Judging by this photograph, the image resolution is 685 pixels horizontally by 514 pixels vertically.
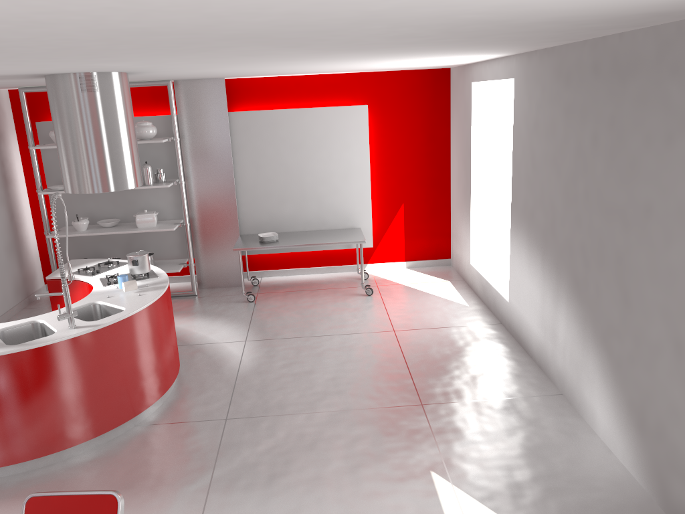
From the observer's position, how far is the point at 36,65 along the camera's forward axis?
12.1ft

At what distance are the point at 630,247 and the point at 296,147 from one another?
467 cm

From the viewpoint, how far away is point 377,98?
756 cm

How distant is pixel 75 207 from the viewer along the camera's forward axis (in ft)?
24.3

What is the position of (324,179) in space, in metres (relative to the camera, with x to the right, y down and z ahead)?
(-0.22, -0.98, 7.49)

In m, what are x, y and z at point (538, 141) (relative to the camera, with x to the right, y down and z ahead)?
(1.58, -0.93, 4.78)

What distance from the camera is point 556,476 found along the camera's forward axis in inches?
144

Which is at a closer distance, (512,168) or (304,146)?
(512,168)

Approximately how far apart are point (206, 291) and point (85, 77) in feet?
11.4

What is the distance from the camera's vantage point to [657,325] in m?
3.26

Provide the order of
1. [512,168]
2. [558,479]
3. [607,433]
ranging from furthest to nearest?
[512,168]
[607,433]
[558,479]

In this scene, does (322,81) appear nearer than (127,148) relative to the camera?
No

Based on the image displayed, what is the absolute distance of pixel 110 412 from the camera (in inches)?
167

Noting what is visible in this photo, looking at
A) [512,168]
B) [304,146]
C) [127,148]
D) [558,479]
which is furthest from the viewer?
[304,146]

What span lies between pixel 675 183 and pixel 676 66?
0.58 meters

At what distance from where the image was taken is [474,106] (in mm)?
6672

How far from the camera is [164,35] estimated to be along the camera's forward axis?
7.97ft

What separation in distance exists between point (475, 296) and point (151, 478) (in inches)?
167

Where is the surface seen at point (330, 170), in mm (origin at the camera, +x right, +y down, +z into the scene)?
(-156, -1089, 7458)

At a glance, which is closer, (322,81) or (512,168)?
(512,168)

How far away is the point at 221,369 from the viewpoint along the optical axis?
5344 millimetres

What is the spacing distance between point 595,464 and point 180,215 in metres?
5.54

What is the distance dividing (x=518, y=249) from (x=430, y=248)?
8.89 feet
